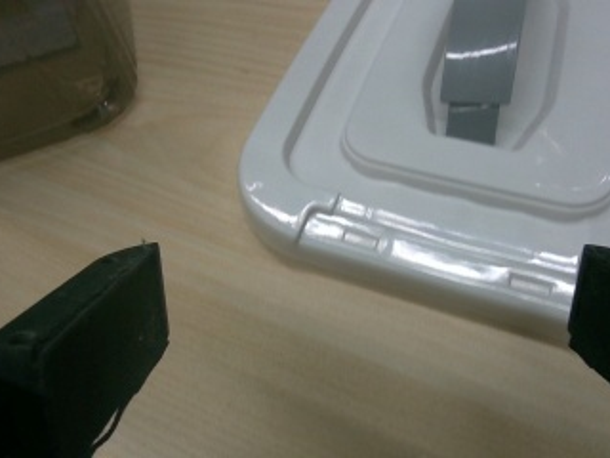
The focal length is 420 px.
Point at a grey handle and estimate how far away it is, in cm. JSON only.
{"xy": [479, 62], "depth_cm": 14.4}
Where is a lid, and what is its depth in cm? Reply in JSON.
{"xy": [498, 144], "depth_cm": 15.6}
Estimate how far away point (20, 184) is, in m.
0.181
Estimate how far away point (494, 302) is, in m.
0.126
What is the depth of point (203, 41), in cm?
22.2
